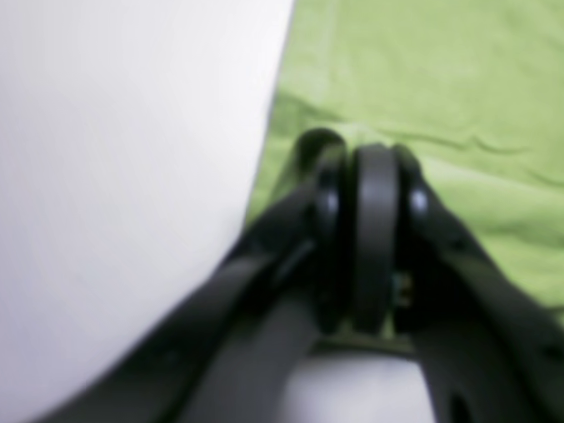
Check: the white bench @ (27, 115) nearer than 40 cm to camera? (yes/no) yes
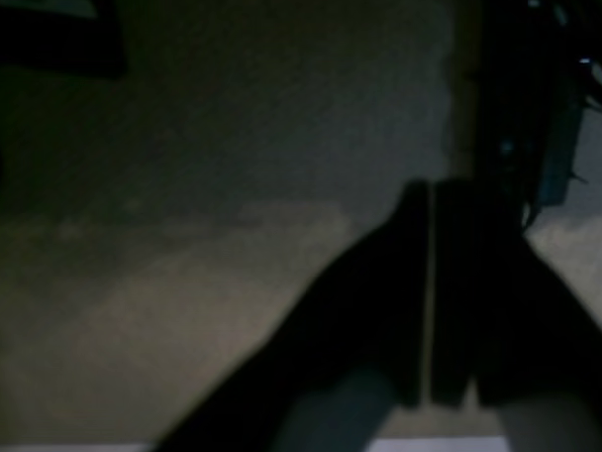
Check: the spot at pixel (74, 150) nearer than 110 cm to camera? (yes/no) yes
